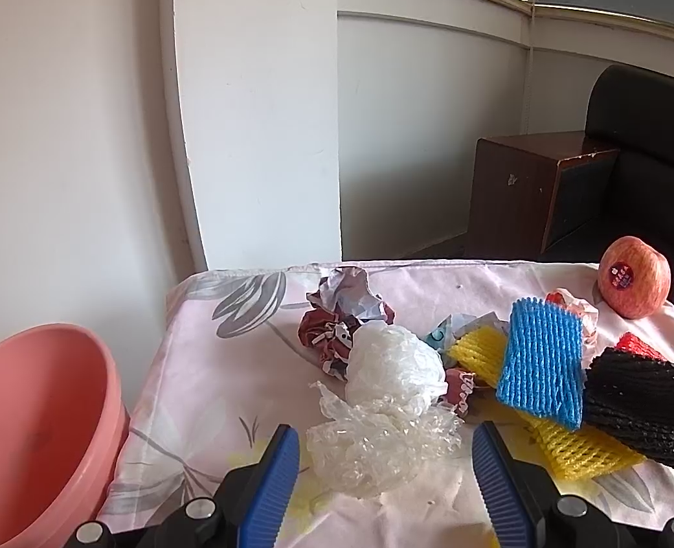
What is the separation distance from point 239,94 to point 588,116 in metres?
0.964

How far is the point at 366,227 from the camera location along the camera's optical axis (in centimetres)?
114.8

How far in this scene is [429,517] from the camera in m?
0.180

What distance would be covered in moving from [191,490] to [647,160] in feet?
3.881

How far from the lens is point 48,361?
294 millimetres

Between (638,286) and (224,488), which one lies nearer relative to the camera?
(224,488)

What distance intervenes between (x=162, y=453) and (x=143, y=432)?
21mm

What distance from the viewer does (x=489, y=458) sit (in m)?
0.094

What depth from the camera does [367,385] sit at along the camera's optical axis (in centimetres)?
20.7

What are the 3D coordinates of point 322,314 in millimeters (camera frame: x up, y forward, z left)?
(-30, 299, 11)

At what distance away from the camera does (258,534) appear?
0.074m

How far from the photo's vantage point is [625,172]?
2.781 ft

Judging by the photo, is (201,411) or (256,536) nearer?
(256,536)

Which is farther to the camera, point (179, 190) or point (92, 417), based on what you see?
point (179, 190)

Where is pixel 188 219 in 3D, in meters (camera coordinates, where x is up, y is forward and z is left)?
(0.099, 0.652, 0.257)

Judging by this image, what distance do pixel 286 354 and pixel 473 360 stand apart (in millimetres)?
143

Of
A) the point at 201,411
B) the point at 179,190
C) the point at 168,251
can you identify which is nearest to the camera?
the point at 201,411

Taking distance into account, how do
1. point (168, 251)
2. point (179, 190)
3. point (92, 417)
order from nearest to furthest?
point (92, 417) < point (179, 190) < point (168, 251)

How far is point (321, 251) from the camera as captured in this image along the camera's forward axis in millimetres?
770

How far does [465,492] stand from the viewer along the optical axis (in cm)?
19.1

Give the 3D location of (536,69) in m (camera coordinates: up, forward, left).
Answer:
(0.799, 1.221, -0.704)

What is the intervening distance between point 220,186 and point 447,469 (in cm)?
52.1

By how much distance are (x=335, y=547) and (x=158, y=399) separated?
0.159m
